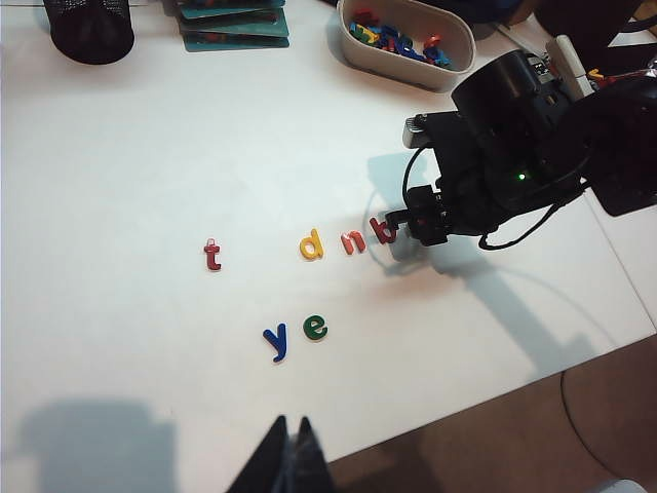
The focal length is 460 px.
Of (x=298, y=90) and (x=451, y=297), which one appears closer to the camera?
(x=451, y=297)

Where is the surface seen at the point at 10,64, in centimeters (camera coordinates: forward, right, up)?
(48.4, -34.0, 19.1)

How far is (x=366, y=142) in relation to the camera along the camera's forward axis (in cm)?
57.7

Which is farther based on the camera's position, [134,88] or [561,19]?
[561,19]

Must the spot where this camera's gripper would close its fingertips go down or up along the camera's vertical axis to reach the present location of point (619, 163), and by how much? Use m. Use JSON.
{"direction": "up", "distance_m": 0.089}

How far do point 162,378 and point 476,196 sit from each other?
315 mm

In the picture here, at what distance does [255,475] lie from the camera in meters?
0.079

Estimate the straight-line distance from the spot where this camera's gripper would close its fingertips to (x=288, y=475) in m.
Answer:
0.009

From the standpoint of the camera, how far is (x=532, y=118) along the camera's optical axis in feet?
1.090

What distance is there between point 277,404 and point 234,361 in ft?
0.182

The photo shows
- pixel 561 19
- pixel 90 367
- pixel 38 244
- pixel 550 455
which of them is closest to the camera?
pixel 90 367

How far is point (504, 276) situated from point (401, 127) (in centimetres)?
22.7

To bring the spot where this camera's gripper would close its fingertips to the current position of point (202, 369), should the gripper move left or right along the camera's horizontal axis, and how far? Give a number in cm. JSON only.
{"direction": "left", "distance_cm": 11.1}

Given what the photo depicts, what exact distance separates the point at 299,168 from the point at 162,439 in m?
0.305

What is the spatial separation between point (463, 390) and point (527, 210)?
0.673ft

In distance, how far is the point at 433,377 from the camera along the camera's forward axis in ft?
1.563

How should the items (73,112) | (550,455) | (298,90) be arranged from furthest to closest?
(550,455)
(298,90)
(73,112)

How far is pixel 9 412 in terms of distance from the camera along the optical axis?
1.199 feet

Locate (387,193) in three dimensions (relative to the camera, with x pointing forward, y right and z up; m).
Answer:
(0.554, 0.060, 0.065)

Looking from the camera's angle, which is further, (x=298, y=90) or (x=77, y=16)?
(x=298, y=90)

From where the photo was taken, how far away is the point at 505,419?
126.0cm

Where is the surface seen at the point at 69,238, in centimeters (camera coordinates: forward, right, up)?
(43.1, -24.7, 0.8)

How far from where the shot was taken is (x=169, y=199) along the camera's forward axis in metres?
0.474

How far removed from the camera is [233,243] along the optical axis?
1.556 ft

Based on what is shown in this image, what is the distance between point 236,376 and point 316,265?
13.7cm

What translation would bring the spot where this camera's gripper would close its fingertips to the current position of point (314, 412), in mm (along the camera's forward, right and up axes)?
(335, -12, -113)

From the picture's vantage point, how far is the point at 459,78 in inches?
26.38
